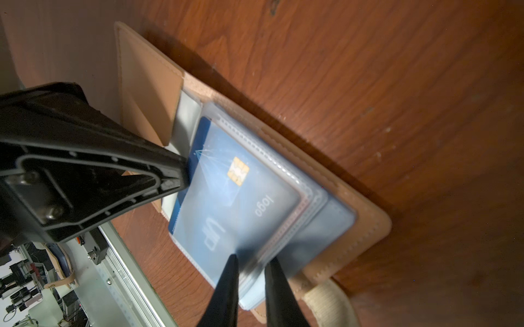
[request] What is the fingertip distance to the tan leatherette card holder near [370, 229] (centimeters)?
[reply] approximately 5.8 centimeters
